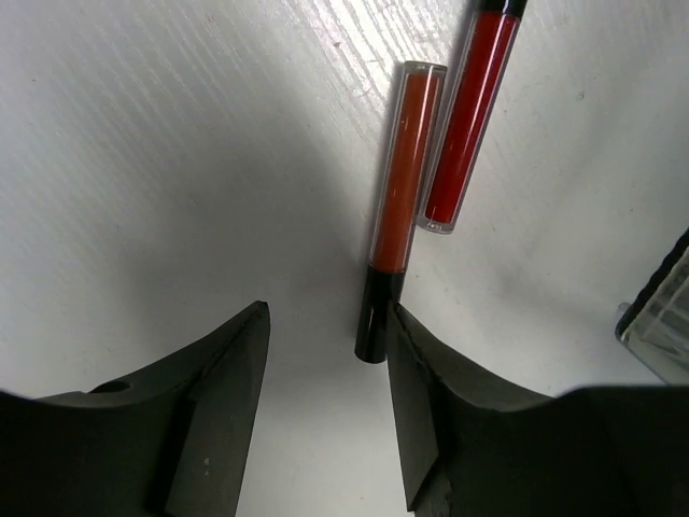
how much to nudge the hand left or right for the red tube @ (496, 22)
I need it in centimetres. right by 5
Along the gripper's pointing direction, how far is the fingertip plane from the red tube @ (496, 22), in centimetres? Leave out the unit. 5
